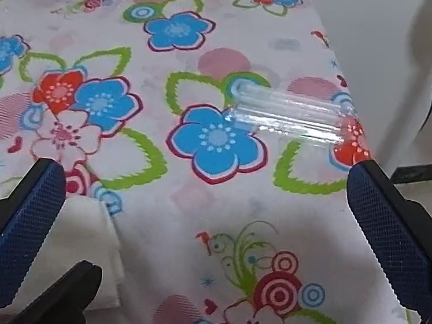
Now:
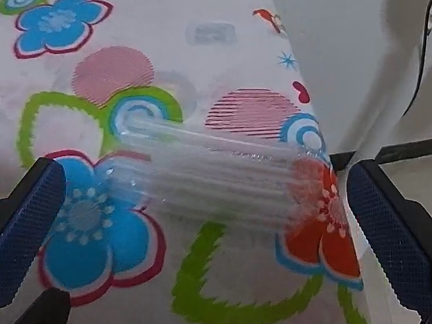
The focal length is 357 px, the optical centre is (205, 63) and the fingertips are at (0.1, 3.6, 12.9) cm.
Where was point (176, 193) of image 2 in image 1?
[272, 127]
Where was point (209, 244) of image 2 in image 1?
[292, 152]
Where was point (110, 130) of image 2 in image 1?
[228, 94]
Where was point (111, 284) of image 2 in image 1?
[238, 171]
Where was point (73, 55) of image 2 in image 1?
[195, 51]
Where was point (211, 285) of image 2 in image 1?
[294, 172]
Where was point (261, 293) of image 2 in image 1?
[321, 178]
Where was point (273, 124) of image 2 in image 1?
[325, 96]
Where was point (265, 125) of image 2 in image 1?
[320, 96]
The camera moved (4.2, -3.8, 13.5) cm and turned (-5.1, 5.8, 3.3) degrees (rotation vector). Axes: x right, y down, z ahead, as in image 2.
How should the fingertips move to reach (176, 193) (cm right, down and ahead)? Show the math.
Match in image 1: (272, 127)
Lens distortion: small
Without the rotation = (272, 127) rotated by (5.1, -5.8, -3.3) degrees = (237, 91)
Parallax in y = 91 - 193 = -102 px
Pixels from centre = 91 - 63 = 28 px
Depth = (focal length * move down - pixels from centre * move ahead) / parallax = (357 * (-3.8) - 28 * 13.5) / (-102) = (-1356.6 - 378) / (-102) = -1734.6 / (-102) = 17.0 cm
Right of the camera ≈ -1.5 cm
Down from the camera ≈ 6.5 cm
Offset = (right, down, depth) - fingertips = (-1.5, 6.5, 17.0) - (0.1, 3.6, 12.9) = (-1.6, 2.9, 4.1) cm
Is that point where the fingertips would close? no
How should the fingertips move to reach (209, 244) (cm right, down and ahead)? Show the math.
Match in image 1: (292, 152)
Lens distortion: too large to triangulate
Depth by eye ≈ 14.5 cm
Right of the camera ≈ 0.2 cm
Down from the camera ≈ 8.1 cm
Offset = (right, down, depth) - fingertips = (0.2, 8.1, 14.5) - (0.1, 3.6, 12.9) = (0.1, 4.5, 1.6) cm
Is that point where the fingertips would close? no
